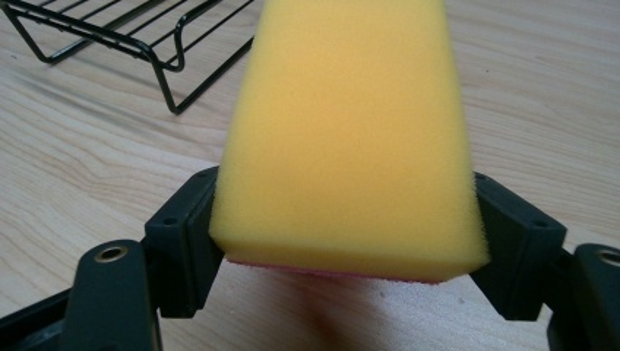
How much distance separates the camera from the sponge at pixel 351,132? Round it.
The distance from the camera to the sponge at pixel 351,132 is 8cm.
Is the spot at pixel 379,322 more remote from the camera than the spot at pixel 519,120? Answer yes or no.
No.
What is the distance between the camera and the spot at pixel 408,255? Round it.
The camera's distance to the spot at pixel 408,255 comes out to 7cm.
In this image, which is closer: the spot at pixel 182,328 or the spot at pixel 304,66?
Of the spot at pixel 182,328 and the spot at pixel 304,66, nearest the camera position is the spot at pixel 304,66.
